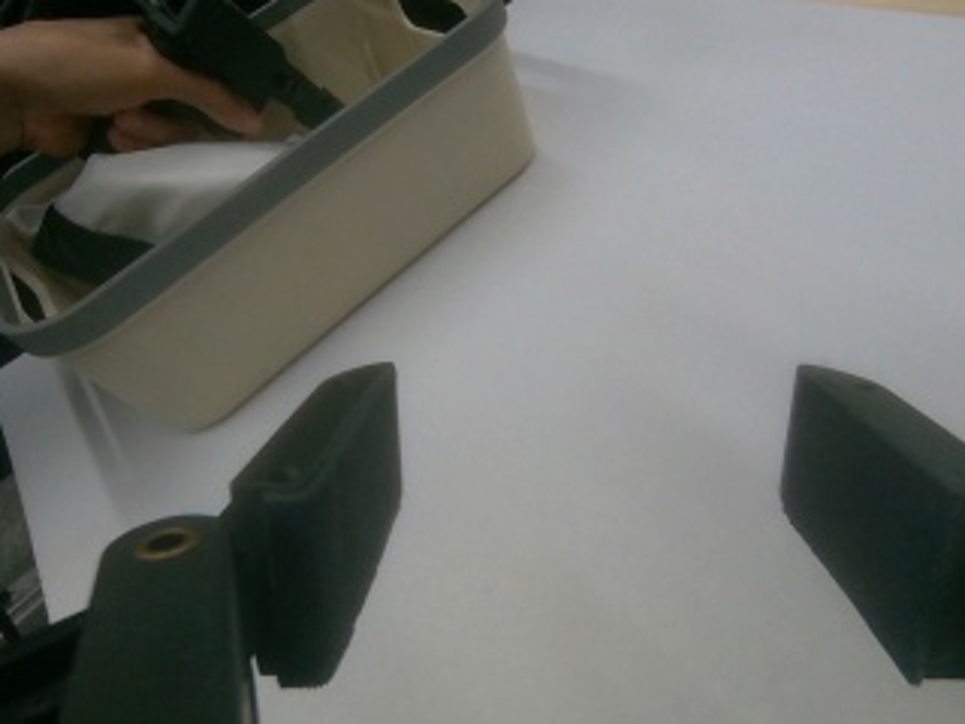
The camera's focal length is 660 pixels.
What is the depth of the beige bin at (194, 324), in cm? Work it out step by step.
Real size ≈ 24.3 cm
Edges: (28, 351), (505, 43)
Apparent size = √((505 − 28)² + (351 − 43)²) = 568 px
Distance from the camera = focal length × real size ÷ apparent size = 660 × 24.3 ÷ 568 = 28.2 cm
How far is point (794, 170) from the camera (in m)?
0.300
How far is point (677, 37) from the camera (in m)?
0.406
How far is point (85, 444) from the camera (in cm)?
33.7
